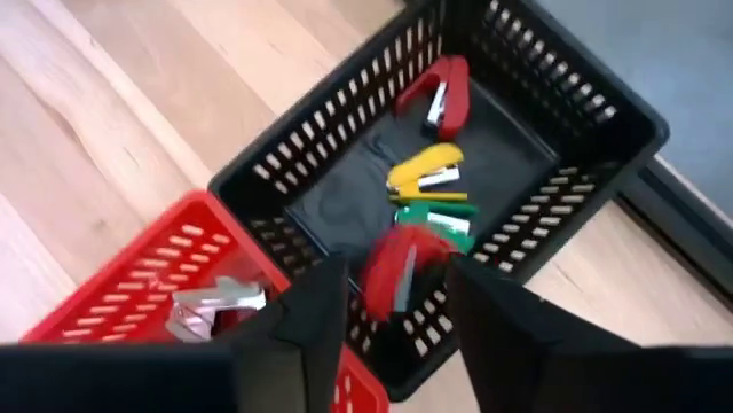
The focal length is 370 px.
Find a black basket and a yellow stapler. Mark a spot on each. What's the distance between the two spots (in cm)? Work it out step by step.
Black basket: pixel (561, 133), depth ≈ 18.6 cm
Yellow stapler: pixel (428, 170), depth ≈ 18.6 cm
Difference across the image ≈ 7.0 cm
Depth difference = 18.6 − 18.6 = 0.0 cm
Total distance = √(difference across the image² + depth difference²) = √(7.0² + 0.0²) = 7.0 cm
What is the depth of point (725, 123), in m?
0.199
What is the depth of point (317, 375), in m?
0.069
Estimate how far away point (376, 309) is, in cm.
17.6
